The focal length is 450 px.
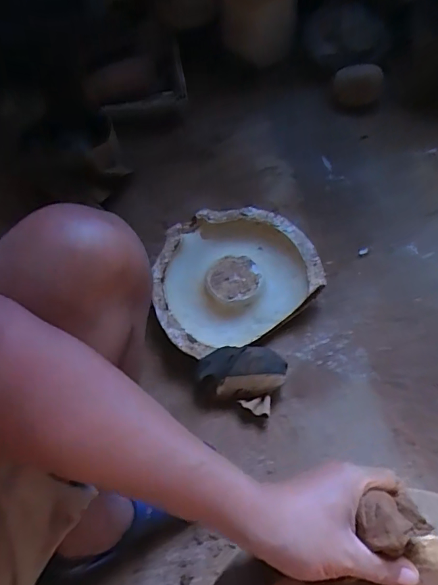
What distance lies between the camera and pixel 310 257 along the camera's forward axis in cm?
77.1

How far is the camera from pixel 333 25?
97.3cm

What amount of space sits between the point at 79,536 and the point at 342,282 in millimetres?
580

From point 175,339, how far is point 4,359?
43.5cm

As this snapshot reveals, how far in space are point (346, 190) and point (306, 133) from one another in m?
0.158

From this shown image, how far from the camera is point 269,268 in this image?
2.585ft

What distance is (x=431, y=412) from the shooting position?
0.723 metres

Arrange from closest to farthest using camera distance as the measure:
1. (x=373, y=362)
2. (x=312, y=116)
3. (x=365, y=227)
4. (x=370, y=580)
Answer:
1. (x=370, y=580)
2. (x=373, y=362)
3. (x=365, y=227)
4. (x=312, y=116)

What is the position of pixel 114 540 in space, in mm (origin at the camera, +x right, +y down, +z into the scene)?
(-133, 316, 586)

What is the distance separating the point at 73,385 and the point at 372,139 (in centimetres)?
90.2

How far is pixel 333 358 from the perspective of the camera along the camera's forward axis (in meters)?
0.770

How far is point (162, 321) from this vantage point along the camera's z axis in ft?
2.475

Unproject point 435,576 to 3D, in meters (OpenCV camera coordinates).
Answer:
(0.168, 0.220, 0.350)

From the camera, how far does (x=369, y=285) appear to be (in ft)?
2.693

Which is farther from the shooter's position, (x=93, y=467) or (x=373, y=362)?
(x=373, y=362)

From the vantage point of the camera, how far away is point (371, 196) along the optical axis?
2.992ft

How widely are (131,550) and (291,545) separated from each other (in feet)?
1.438

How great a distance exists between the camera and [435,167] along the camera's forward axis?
94.3 centimetres

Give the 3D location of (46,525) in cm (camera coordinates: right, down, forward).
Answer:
(-15.6, 21.0, 41.6)

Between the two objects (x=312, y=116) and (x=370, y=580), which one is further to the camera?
(x=312, y=116)

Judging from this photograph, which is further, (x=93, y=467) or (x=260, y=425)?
(x=260, y=425)

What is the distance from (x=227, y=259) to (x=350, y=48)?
1.984 feet

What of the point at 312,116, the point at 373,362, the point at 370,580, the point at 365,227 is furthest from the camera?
the point at 312,116
